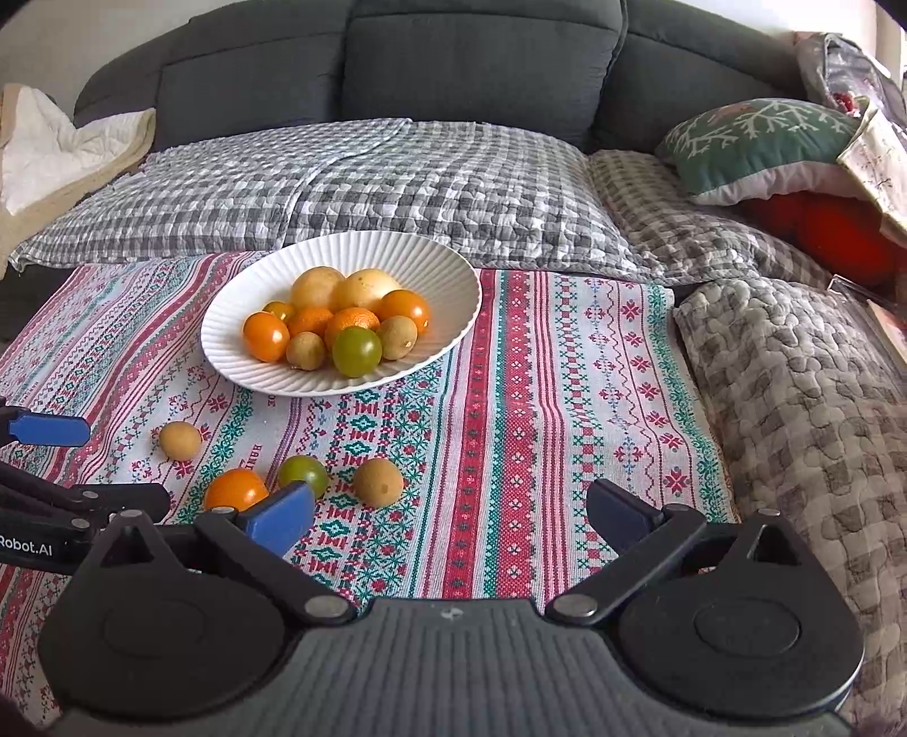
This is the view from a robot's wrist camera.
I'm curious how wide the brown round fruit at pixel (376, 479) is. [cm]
2.7cm
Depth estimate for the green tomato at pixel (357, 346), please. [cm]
23.9cm
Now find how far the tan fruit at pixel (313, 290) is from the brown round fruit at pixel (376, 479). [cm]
15.9cm
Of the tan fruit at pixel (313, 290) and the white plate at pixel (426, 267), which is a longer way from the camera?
the white plate
